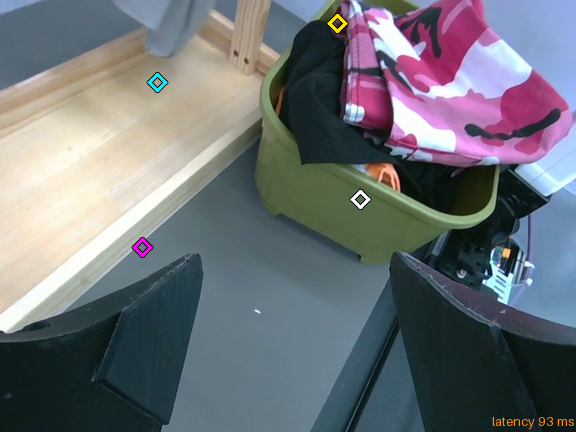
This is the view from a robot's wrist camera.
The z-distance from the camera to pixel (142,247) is 41.3 cm.
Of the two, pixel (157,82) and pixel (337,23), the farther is pixel (157,82).
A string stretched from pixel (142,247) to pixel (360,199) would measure 25.8 cm.
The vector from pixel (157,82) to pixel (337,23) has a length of 28.4 cm.
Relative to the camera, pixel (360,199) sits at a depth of 35.5 cm.
